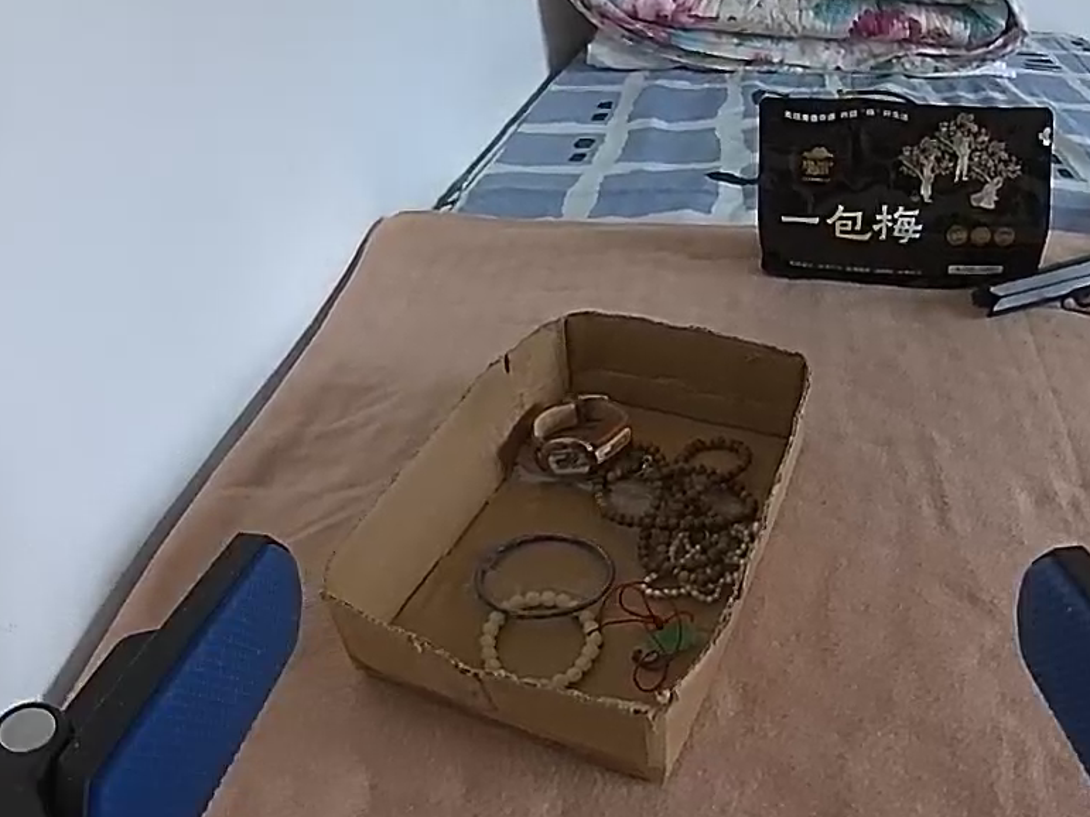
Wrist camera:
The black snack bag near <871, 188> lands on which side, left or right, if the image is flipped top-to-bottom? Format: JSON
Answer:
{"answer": "right"}
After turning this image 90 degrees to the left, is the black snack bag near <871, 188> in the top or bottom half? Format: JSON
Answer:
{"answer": "top"}
